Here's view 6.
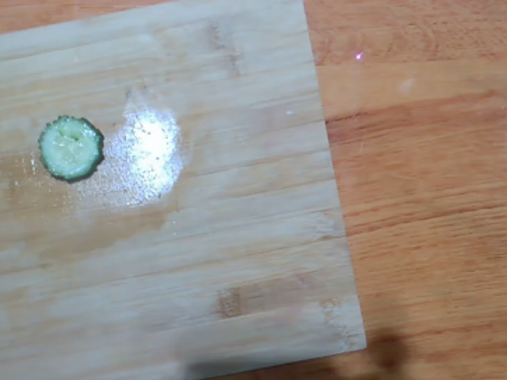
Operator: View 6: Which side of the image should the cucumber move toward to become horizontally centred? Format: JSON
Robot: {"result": "right"}
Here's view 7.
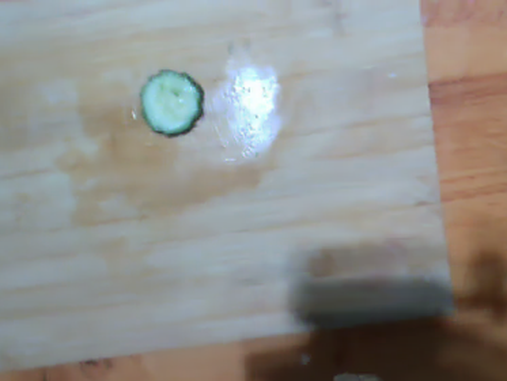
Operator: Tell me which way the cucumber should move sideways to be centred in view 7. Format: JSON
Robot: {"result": "right"}
